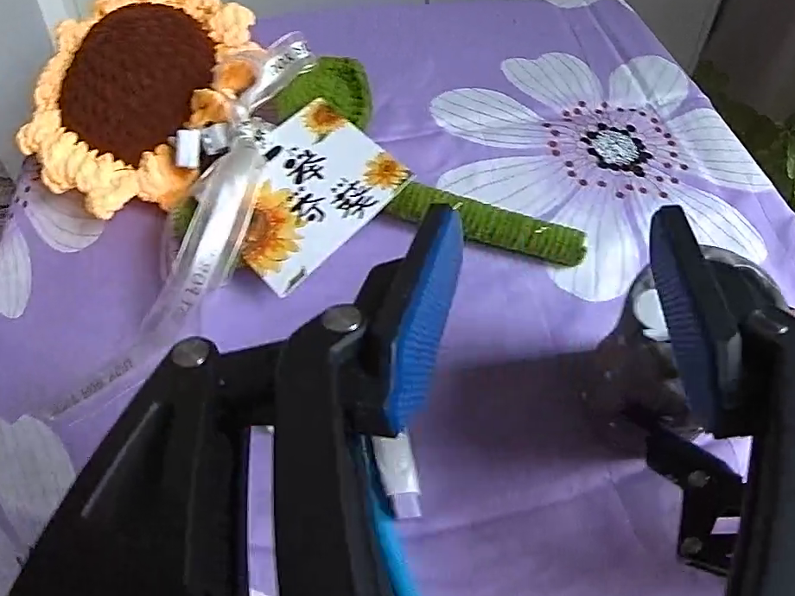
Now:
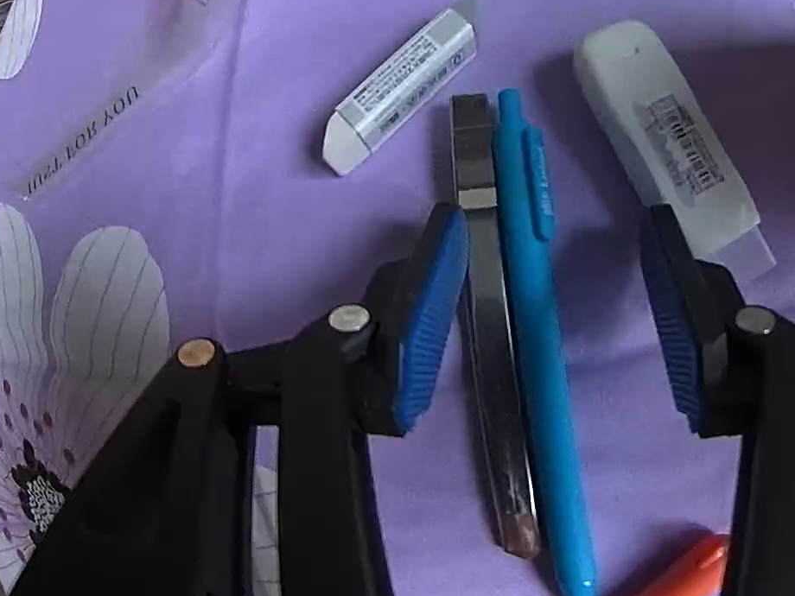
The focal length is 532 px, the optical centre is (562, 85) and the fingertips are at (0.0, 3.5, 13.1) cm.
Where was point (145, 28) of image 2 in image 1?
[129, 319]
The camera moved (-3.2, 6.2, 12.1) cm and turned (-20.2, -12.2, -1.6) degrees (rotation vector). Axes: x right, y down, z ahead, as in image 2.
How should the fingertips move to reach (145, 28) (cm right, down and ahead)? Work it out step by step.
Same point in image 1: (129, 319)
Lens distortion: too large to triangulate
Depth ≈ 16.1 cm
Right of the camera ≈ -16.5 cm
Down from the camera ≈ -2.2 cm
Offset = (right, down, depth) - fingertips = (-16.5, -2.2, 16.1) - (0.0, 3.5, 13.1) = (-16.5, -5.7, 3.0) cm
Between the fingers? no
